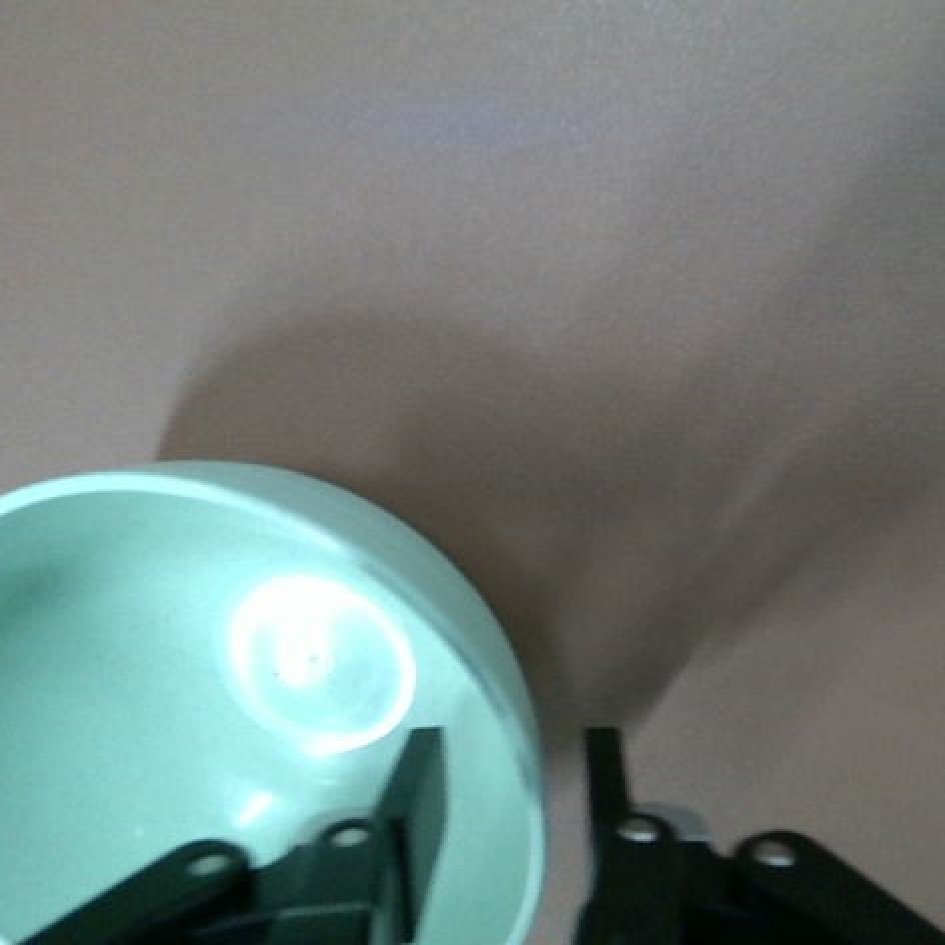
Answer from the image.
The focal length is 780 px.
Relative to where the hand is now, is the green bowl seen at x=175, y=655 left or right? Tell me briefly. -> For alignment with the green bowl seen at x=175, y=655, the direction of travel is left.
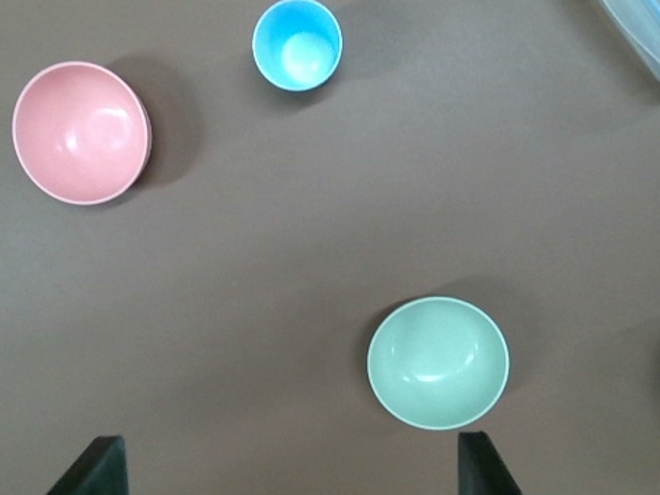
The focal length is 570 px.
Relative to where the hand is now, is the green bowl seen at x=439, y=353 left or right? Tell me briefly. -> For alignment with the green bowl seen at x=439, y=353, the direction of travel is right.
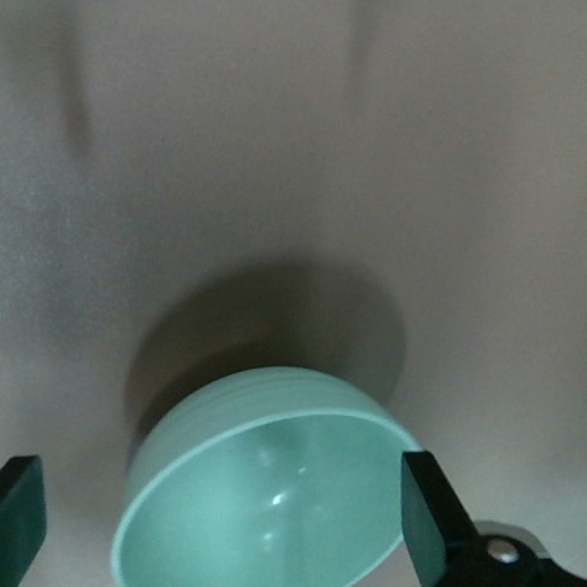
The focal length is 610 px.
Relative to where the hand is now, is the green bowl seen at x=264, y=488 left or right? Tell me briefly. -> For alignment with the green bowl seen at x=264, y=488, the direction of travel is right.
